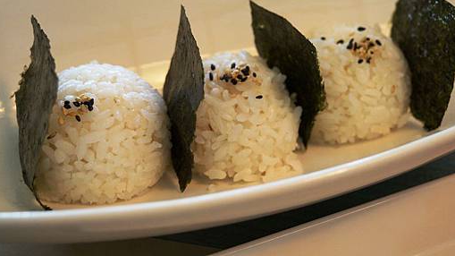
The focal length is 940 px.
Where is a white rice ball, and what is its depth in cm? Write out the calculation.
Location: (104, 138)
Opposite edges: (71, 202), (134, 73)
Size in the image = √((134 − 71)² + (202 − 73)²) = 144 px
Real size ≈ 6.0 cm
Distance = focal length × real size ÷ size in the image = 940 × 6.0 ÷ 144 = 39.2 cm
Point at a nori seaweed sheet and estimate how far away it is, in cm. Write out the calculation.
Location: (36, 104)
Opposite edges: (37, 21), (37, 200)
Size in the image = 200 − 21 = 179 px
Real size ≈ 7.2 cm
Distance = focal length × real size ÷ size in the image = 940 × 7.2 ÷ 179 = 37.8 cm
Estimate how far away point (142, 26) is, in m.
0.472
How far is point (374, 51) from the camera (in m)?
0.442
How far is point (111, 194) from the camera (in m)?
0.395
